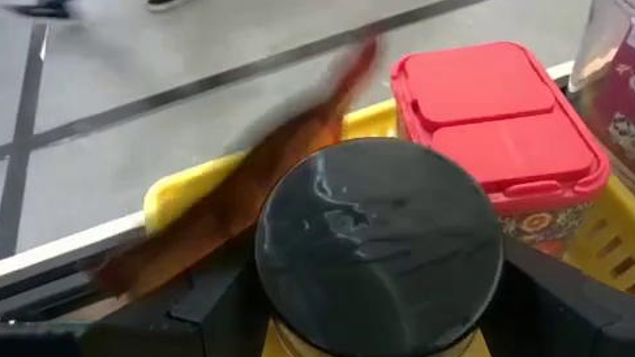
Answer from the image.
Q1. Depth comparison between point (247, 339) and point (14, 48): which is farther?
A1. It would be point (14, 48).

Q2. point (419, 216) or point (194, 50) nearer to camera
A2. That would be point (419, 216).

Q3. Guess how far point (350, 11) is from the lens.
A3. About 1.610 metres from the camera.

Q4. How much distance lies between point (419, 216) and point (247, 339), point to point?
A4. About 0.040 metres apart.

Q5. Depth estimate for point (335, 184), please.
A5. The camera is 0.083 metres from point (335, 184).

Q6. What is the direct line distance between point (350, 11) and point (200, 285)?
A6. Roughly 1.684 metres in a straight line.

Q7. Quick one: depth of point (200, 285)?
A7. 0.071 metres.

